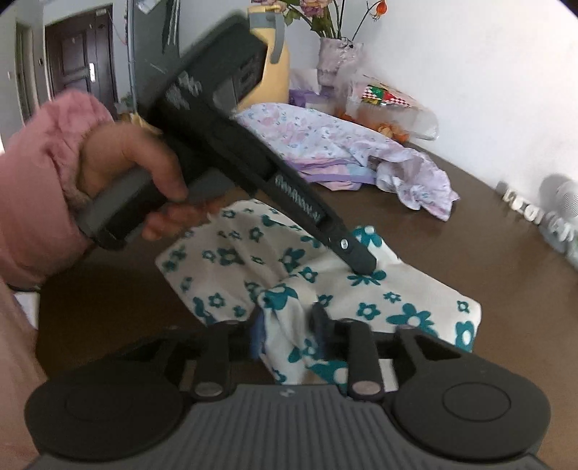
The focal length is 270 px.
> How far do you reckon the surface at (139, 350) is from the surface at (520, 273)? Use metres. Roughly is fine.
About 0.42 metres
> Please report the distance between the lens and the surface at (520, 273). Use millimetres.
About 276 millimetres
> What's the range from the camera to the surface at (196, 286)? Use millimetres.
About 213 millimetres
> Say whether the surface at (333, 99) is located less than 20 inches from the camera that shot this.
No
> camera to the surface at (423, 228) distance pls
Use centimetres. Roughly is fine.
About 34 centimetres
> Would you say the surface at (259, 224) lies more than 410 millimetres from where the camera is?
No
